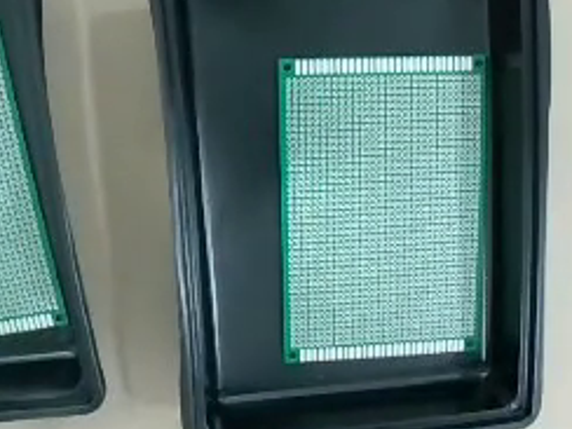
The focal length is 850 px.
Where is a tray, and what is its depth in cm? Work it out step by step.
Position in the image: (256, 3)
Endpoints: (174, 202), (543, 172)
Apparent size = sqrt((543 - 174)**2 + (202 - 172)**2) = 370 px
Actual size ~ 13.4 cm
Depth = focal length * actual size / apparent size = 850 * 13.4 / 370 = 30.8 cm
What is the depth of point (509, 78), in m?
0.292
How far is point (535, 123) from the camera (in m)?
0.286
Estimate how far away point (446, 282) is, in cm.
32.9
